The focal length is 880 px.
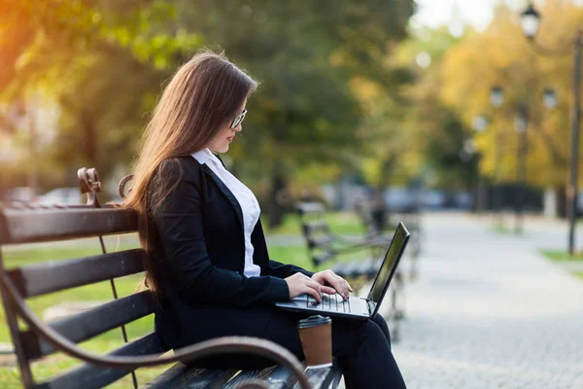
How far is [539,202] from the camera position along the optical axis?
63.4 metres

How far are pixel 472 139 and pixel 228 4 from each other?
35.8 metres

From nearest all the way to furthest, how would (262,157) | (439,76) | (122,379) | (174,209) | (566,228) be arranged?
(174,209), (122,379), (262,157), (566,228), (439,76)

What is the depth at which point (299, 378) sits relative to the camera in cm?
264

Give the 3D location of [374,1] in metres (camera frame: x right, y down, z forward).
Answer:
(2.62, -6.07, 27.69)

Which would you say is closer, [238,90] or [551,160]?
[238,90]

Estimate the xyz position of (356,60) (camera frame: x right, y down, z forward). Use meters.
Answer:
(2.34, -4.84, 31.88)

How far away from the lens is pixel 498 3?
4353cm

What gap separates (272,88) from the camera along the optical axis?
23.0 meters

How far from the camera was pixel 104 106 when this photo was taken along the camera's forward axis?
2558 centimetres

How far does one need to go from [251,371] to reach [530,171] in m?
41.1

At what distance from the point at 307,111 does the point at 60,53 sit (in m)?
11.1

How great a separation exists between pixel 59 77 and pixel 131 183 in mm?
16644

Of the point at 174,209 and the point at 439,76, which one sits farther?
the point at 439,76

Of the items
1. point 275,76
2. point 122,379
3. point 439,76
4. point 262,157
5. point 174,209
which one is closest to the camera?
point 174,209

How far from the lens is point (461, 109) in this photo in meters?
46.1

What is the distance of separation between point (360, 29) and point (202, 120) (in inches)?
1083

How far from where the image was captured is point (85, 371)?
2928 mm

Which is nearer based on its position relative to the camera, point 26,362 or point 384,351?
point 26,362

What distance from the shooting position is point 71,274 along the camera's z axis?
2953mm

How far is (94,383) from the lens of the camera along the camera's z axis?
9.81ft

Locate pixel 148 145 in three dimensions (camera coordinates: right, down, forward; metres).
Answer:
(-0.58, -0.20, 3.56)

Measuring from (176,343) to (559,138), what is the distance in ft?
129
